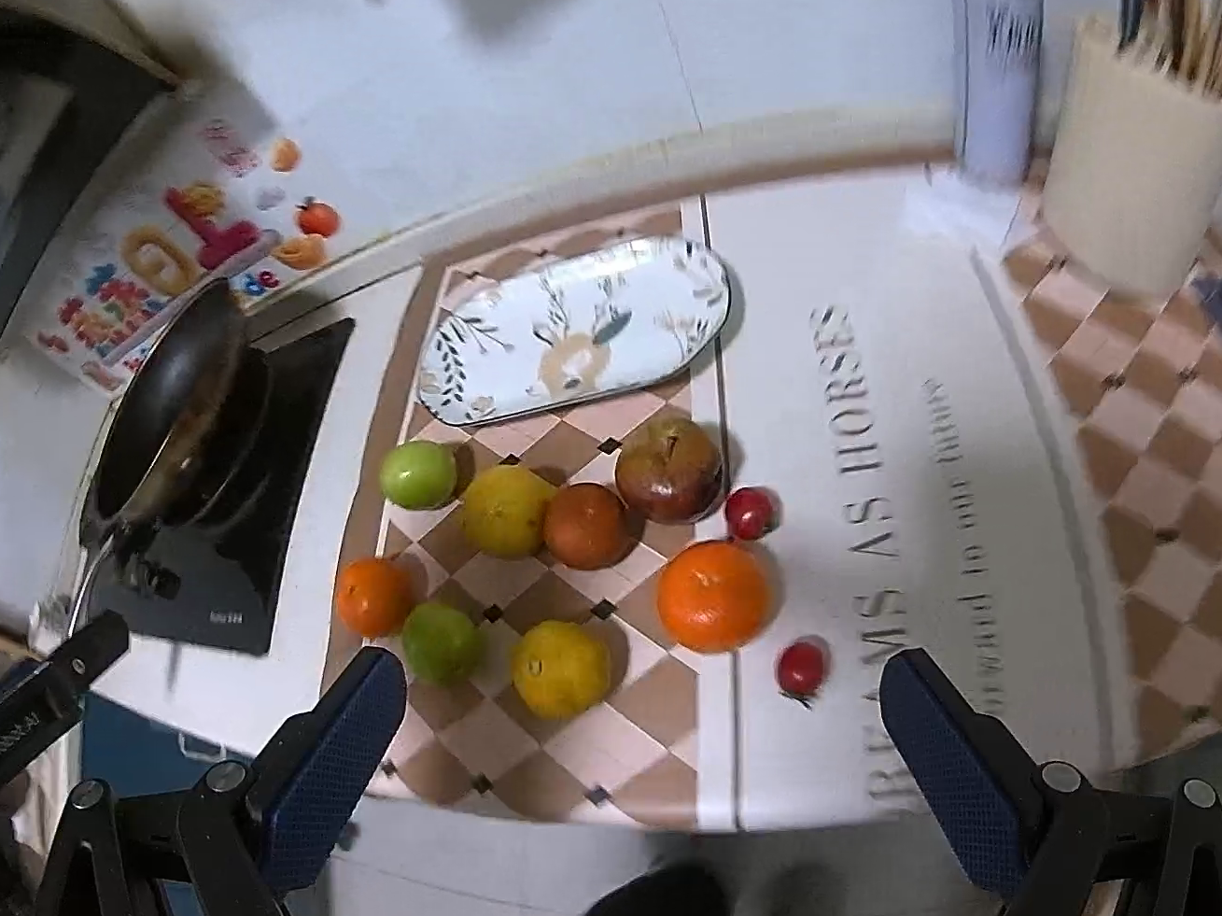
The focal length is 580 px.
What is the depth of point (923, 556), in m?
0.314
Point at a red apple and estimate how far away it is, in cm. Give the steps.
Pixel: (669, 468)
Opposite edges: (634, 509), (710, 433)
Size in pixels = √((710 - 634)² + (509 - 433)²) = 107 px
Physical size ≈ 6.4 cm
Depth = focal length · physical size / size in pixels = 580 · 6.4 / 107 = 34.7 cm
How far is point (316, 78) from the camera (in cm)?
38.4
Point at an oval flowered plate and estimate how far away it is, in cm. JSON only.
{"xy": [576, 332], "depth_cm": 46.7}
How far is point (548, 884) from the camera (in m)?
0.970
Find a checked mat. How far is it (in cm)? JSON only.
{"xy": [553, 751], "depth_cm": 33.3}
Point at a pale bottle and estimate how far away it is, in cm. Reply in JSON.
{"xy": [1001, 69], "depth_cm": 30.1}
